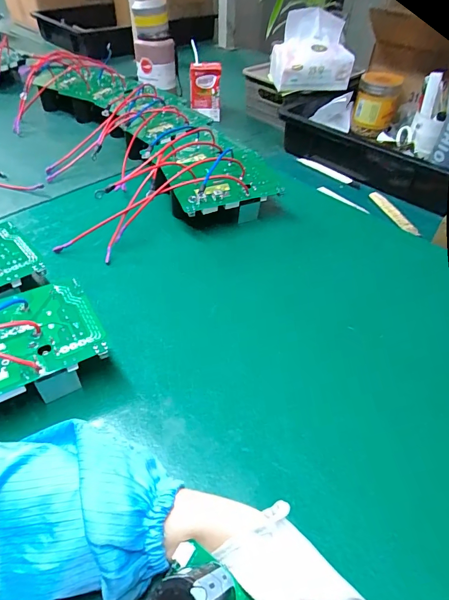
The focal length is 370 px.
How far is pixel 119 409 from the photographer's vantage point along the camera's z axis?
0.354 m

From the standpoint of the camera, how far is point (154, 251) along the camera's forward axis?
1.741ft

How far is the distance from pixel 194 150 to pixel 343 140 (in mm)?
281

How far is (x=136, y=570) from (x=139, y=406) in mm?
148

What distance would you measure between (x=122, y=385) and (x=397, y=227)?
18.47 inches

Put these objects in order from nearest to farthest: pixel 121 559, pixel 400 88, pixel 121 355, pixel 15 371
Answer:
pixel 121 559, pixel 15 371, pixel 121 355, pixel 400 88

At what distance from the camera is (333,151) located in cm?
71.0

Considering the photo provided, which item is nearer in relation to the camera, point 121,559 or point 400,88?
point 121,559

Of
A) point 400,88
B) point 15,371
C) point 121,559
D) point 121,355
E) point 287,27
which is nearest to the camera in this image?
point 121,559

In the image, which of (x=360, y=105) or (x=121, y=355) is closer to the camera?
(x=121, y=355)

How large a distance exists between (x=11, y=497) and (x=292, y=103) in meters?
0.778

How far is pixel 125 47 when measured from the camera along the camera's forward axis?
1.173m

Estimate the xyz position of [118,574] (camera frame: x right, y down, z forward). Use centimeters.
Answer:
(-6.1, 15.7, 21.4)

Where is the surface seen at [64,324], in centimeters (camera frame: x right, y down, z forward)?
(-15.2, 2.3, 35.5)

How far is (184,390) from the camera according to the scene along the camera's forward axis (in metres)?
0.375

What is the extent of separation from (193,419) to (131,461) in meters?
0.105

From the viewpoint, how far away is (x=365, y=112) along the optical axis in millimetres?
803

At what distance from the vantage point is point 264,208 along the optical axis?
22.49 inches

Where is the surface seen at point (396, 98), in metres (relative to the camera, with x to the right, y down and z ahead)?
(0.361, -0.422, 0.783)

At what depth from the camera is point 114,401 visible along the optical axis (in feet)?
1.183

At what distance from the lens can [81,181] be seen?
65.5 centimetres

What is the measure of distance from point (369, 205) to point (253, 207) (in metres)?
0.214

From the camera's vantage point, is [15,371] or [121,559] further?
[15,371]
